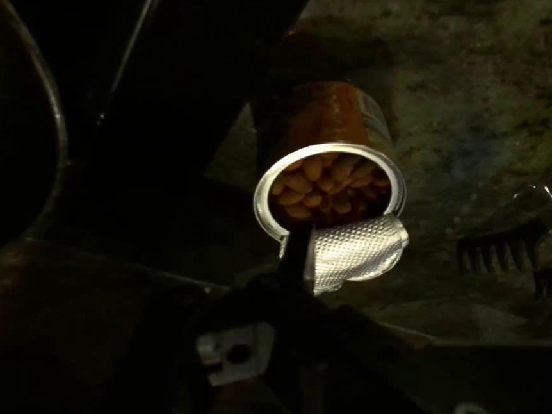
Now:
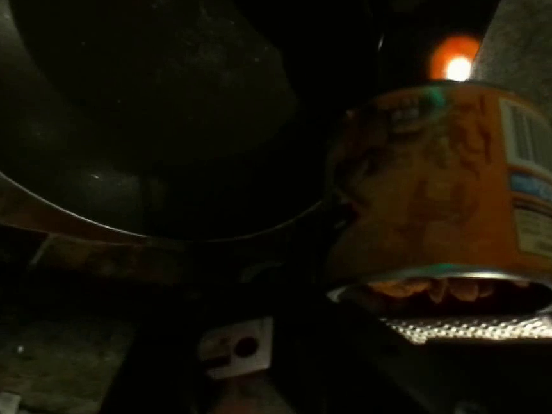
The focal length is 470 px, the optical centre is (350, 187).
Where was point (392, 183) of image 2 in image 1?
moved
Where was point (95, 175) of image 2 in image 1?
out of view
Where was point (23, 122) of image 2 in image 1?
out of view
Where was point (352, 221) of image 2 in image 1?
moved
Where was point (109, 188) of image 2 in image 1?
out of view
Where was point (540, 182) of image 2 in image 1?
moved
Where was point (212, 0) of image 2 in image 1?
out of view
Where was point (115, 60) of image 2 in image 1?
out of view
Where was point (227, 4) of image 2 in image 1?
out of view
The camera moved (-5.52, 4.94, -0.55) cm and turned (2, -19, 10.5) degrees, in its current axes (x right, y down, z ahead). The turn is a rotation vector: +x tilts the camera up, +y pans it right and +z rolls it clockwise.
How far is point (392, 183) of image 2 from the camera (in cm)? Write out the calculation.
Match in image 1: it moved, so can't triangulate
Depth: about 12.7 cm
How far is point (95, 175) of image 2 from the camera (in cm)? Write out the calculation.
Match in image 1: out of view, so can't triangulate
Depth: about 25.6 cm
